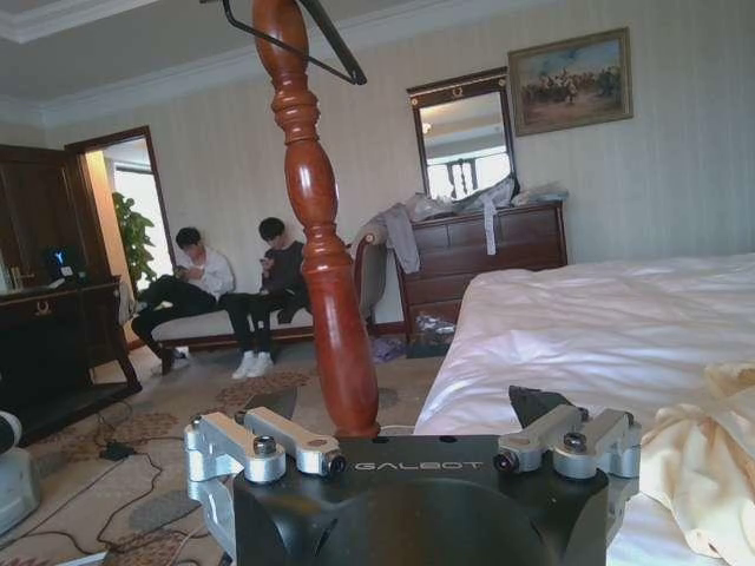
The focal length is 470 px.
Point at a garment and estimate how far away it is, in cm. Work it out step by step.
Position in the image: (190, 301)
Opposite edges: (137, 335), (195, 286)
Span in pixels = sqrt((195 - 137)**2 + (335 - 286)**2) = 76 px
Physical span ~ 57.9 cm
Distance from the camera = focal length * physical span / span in pixels = 470 * 57.9 / 76 = 358.1 cm
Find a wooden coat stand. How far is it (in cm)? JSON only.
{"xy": [345, 359], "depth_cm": 76.1}
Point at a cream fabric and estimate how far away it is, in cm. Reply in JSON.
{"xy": [698, 451], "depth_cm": 35.2}
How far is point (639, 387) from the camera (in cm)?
59.4
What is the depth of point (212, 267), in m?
4.073
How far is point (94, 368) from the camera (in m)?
4.088
